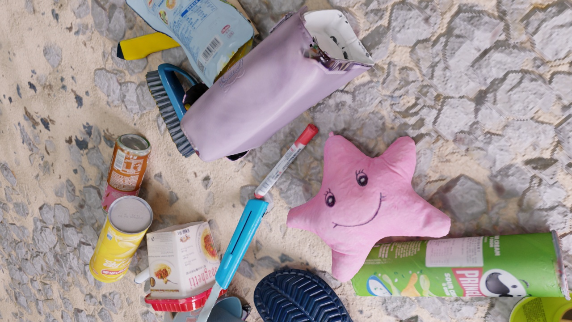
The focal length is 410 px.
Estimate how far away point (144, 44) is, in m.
0.618
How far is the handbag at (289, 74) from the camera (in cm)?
48.3
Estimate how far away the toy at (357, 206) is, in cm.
51.2
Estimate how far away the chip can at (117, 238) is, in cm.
72.0
